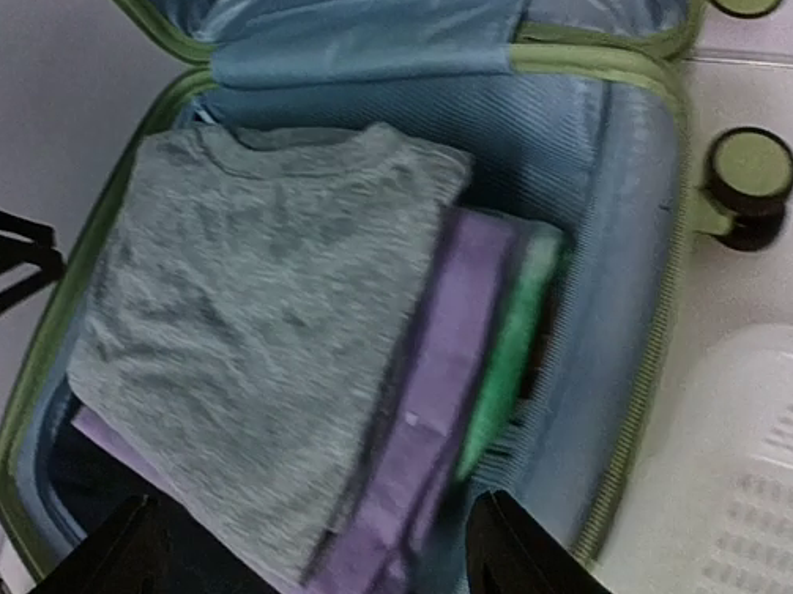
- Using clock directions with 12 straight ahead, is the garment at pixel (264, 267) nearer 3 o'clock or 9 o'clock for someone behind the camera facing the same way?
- 9 o'clock
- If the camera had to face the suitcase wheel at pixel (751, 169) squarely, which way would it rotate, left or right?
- Right
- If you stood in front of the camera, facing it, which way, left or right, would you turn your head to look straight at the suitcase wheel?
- Left
